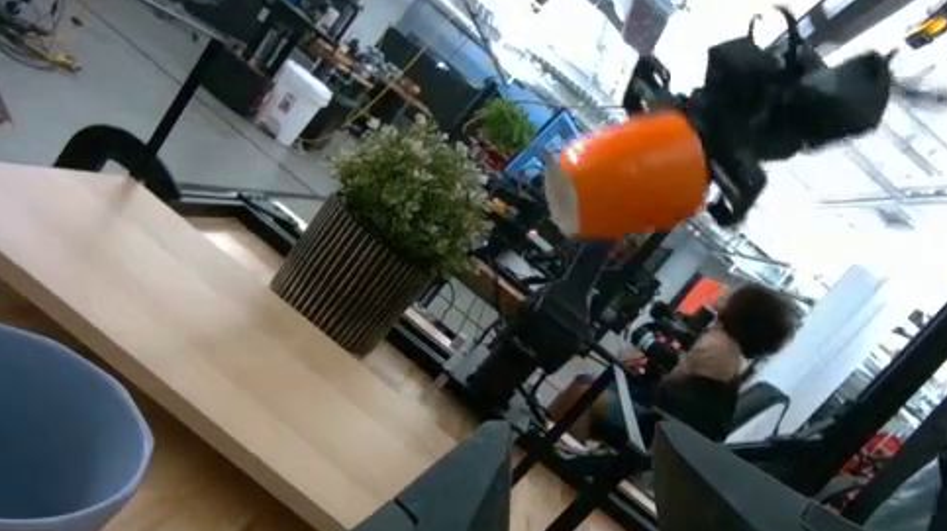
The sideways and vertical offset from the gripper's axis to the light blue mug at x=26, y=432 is 18.3cm to the left and 4.7cm down.
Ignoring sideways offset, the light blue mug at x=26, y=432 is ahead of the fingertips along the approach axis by 9.3cm.
